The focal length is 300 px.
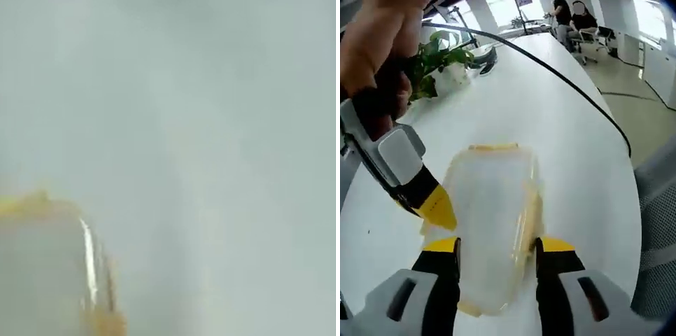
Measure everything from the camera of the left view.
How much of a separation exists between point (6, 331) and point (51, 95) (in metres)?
0.209

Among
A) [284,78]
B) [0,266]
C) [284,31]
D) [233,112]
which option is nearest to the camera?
[0,266]

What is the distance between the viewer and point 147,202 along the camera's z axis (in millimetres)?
222

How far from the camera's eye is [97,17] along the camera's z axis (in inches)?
12.90

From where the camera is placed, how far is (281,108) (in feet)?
0.949

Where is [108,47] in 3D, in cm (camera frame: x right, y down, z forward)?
(-5.5, -13.1, 30.0)

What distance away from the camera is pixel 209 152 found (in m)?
0.250

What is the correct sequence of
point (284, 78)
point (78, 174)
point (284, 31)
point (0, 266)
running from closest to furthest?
point (0, 266)
point (78, 174)
point (284, 78)
point (284, 31)

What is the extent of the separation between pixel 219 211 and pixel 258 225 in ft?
0.114

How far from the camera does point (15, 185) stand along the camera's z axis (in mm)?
214

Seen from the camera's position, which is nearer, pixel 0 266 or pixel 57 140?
pixel 0 266

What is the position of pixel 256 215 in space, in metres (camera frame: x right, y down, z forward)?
(0.072, 0.034, 0.230)

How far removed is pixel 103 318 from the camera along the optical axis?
0.586ft

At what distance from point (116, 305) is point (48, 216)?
83 mm

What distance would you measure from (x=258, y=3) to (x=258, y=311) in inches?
15.93

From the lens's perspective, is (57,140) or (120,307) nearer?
(120,307)

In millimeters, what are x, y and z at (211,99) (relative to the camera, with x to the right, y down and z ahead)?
(44, -64, 279)

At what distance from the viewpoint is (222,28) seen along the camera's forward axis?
1.117ft

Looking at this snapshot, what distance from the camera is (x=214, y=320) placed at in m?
0.189

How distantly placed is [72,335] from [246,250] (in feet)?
0.457

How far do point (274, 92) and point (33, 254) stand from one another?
0.277 meters

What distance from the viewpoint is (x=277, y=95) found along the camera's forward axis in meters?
0.297
